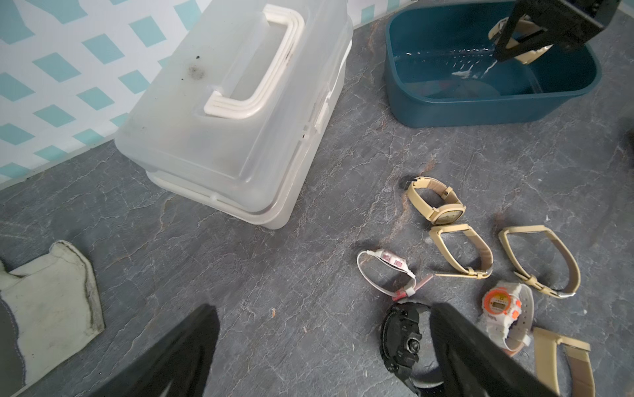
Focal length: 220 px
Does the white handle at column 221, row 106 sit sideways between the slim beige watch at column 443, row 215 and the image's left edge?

Yes

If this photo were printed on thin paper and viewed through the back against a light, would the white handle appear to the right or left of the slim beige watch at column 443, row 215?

Right

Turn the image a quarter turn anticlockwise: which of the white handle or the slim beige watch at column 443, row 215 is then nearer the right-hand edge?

The slim beige watch

